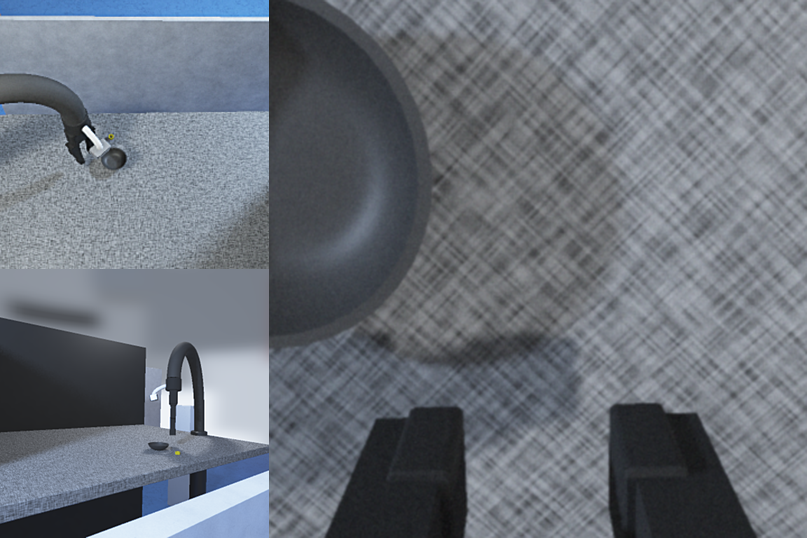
The depth of the spot at (302, 54) is 167 mm.
The spot at (435, 132) has a depth from the camera of 177 mm.
The distance separating the spot at (571, 11) and the spot at (734, 198) is roughly 55 mm.
Seen from the camera, the spot at (571, 11) lies at a depth of 168 mm.
The spot at (600, 383) sits 190 mm from the camera.
The estimated depth of the spot at (695, 36) from the camera is 167 mm.
The spot at (409, 298) appears at a camera distance of 188 mm.
